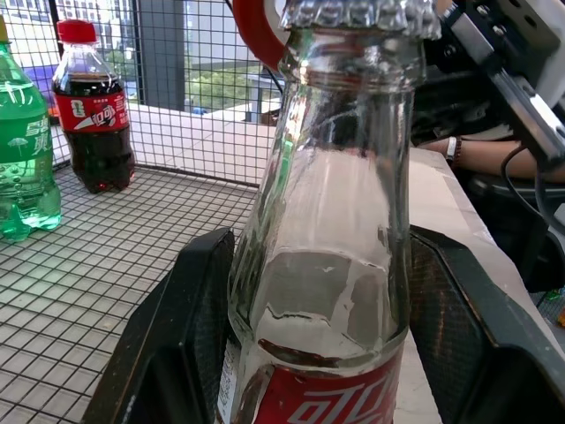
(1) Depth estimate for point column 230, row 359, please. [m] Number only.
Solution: 0.084
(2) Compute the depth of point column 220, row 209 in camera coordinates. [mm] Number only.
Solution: 351
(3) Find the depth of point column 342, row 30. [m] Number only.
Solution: 0.066
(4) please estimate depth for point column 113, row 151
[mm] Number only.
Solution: 341
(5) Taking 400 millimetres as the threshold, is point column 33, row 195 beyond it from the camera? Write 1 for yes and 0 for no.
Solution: 0
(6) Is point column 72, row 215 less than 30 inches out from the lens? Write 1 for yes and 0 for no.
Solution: 1
